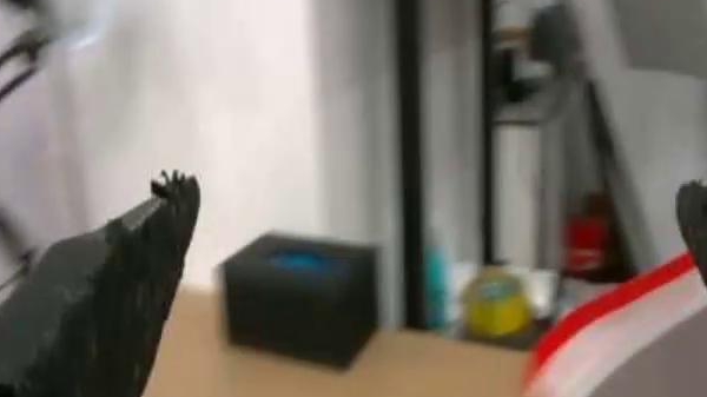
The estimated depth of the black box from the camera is seventy-five centimetres.
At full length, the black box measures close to twenty-two centimetres.
